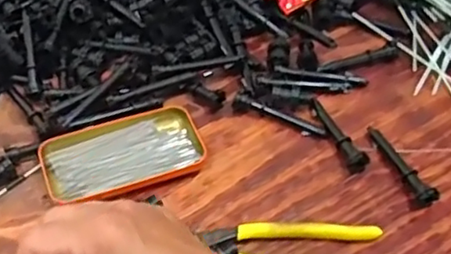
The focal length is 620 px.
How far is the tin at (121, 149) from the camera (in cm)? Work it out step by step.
Opposite edges: (44, 180), (200, 135)
Real size ≈ 14.7 cm
Size in the image = √((200 - 44)² + (180 - 135)²) = 162 px
Depth = focal length × real size / size in the image = 620 × 14.7 / 162 = 56.3 cm
